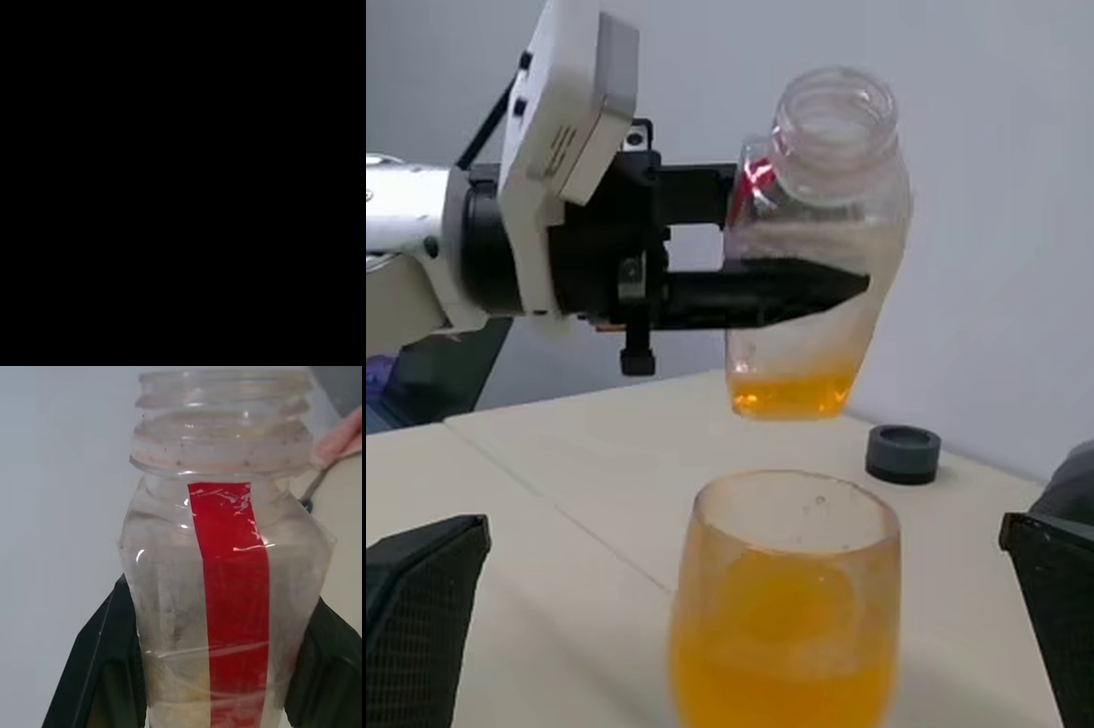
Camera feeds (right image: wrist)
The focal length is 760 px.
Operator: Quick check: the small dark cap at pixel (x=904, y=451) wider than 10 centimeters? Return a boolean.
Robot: false
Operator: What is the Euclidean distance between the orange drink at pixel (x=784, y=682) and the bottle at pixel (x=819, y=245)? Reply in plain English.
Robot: The straight-line distance between the orange drink at pixel (x=784, y=682) and the bottle at pixel (x=819, y=245) is 14.1 centimeters.
